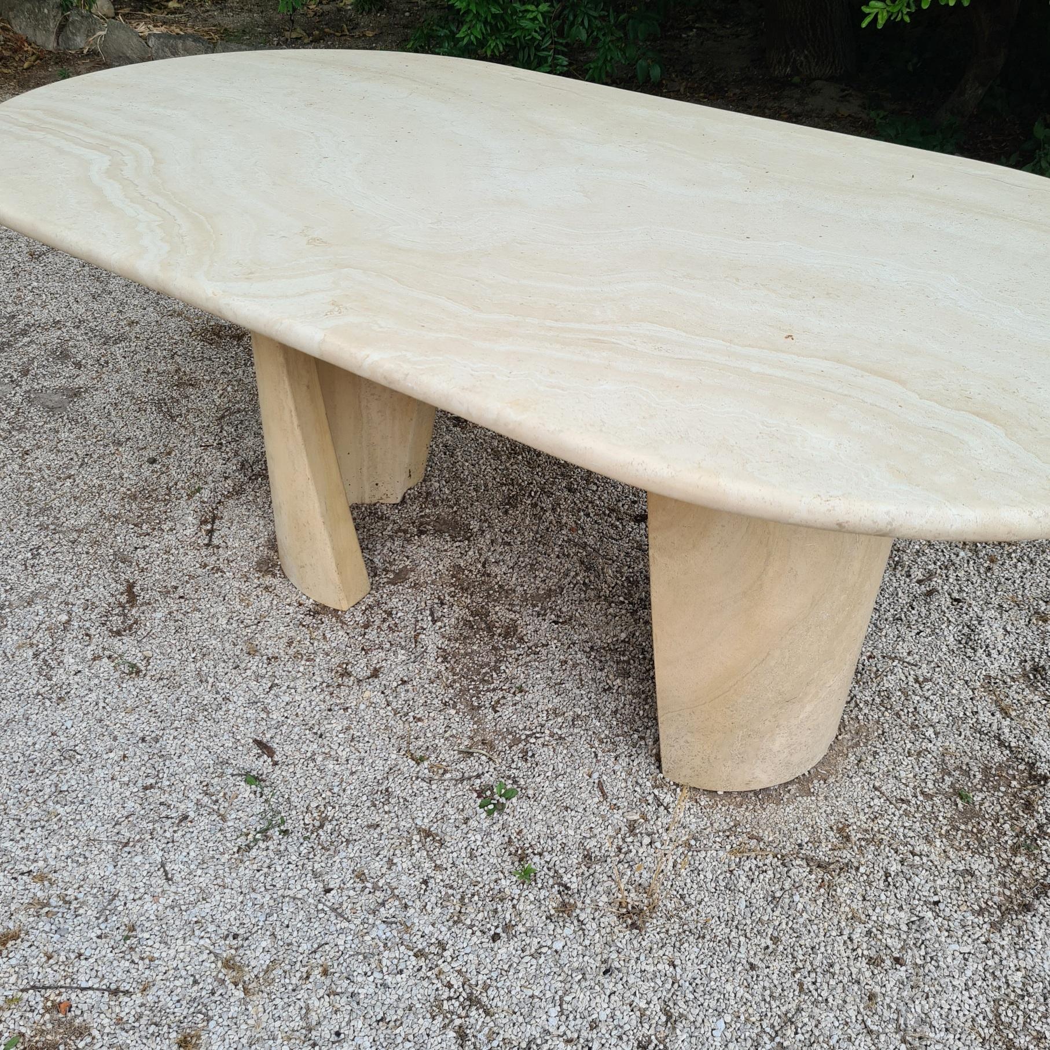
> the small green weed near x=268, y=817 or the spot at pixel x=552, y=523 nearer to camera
The small green weed near x=268, y=817
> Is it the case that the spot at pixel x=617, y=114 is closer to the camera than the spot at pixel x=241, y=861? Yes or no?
No
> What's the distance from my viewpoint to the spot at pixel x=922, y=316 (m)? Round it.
2.2m
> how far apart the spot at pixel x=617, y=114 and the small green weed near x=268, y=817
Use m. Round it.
1.6m
